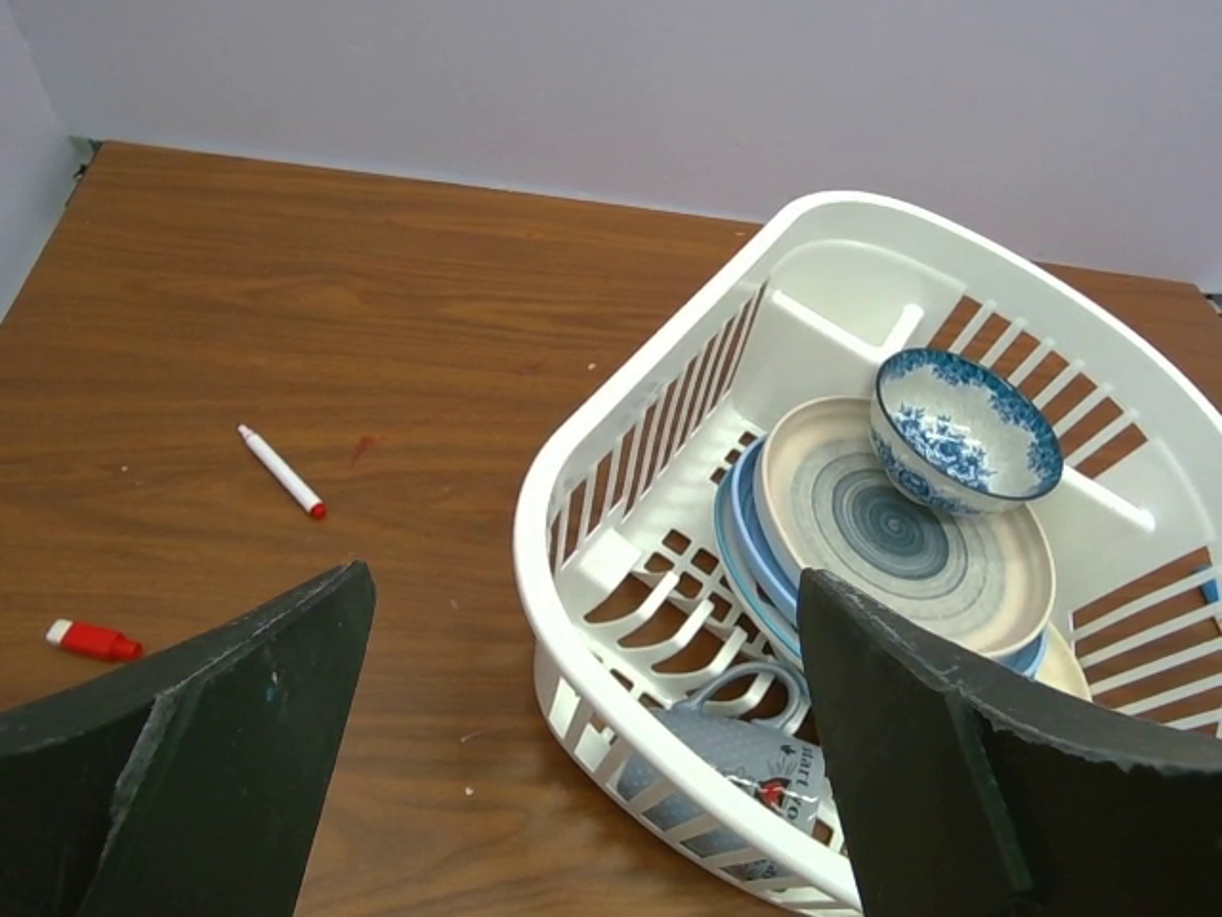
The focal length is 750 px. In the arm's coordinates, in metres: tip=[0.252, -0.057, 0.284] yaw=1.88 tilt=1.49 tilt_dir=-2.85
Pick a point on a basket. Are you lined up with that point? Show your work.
Basket: at (850, 277)
Going straight down, the gripper lands at: (495, 848)
Error right in the image ≈ 0.200 m
Error up in the image ≈ 0.334 m
Image right, in the arm's axes = (cos(yaw), sin(yaw)) = (cos(1.88), sin(1.88)) = (-0.304, 0.953)
Image up, in the arm's axes = (-sin(yaw), cos(yaw)) = (-0.953, -0.304)
Move = error right · image right + error up · image up = 0.200 · (-0.304, 0.953) + 0.334 · (-0.953, -0.304) = (-0.379, 0.089) m
Goal = tip + move = (0.252, -0.057) + (-0.379, 0.089) = (-0.127, 0.032) m
Distance to move = √((-0.379)² + 0.089²) = 0.389 m
Lined up (within 0.02 m)? 0.389 ≥ 0.02, so no
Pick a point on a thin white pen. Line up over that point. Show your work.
Thin white pen: at (256, 444)
Going straight down, the gripper lands at: (495, 848)
Error right in the image ≈ -0.167 m
Error up in the image ≈ 0.217 m
Image right, in the arm's axes = (cos(yaw), sin(yaw)) = (cos(1.88), sin(1.88)) = (-0.304, 0.953)
Image up, in the arm's axes = (-sin(yaw), cos(yaw)) = (-0.953, -0.304)
Move = error right · image right + error up · image up = -0.167 · (-0.304, 0.953) + 0.217 · (-0.953, -0.304) = (-0.156, -0.225) m
Goal = tip + move = (0.252, -0.057) + (-0.156, -0.225) = (0.096, -0.282) m
Distance to move = √((-0.156)² + (-0.225)²) = 0.274 m
Lined up before the move (within 0.02 m)? 0.274 ≥ 0.02, so no
